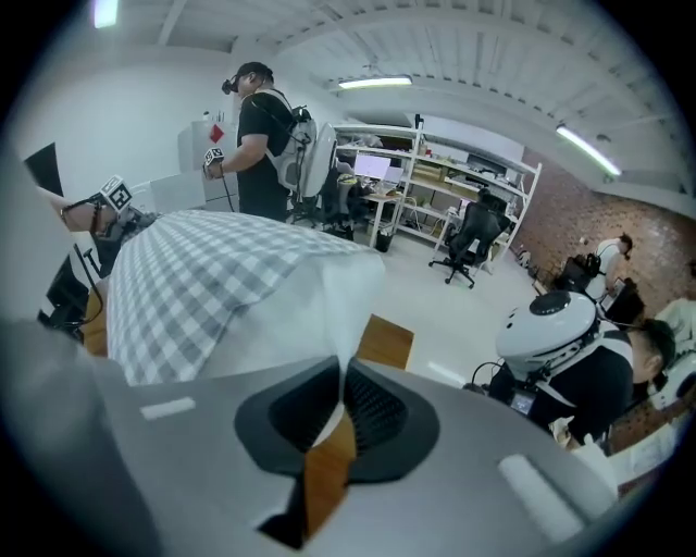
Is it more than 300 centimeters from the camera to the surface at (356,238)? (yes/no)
No.
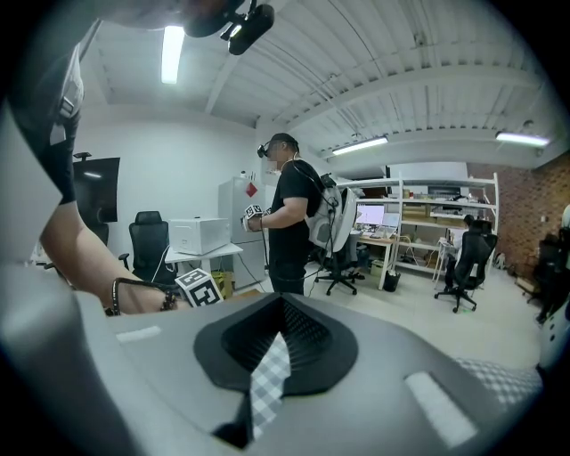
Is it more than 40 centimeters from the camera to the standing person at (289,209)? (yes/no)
Yes.
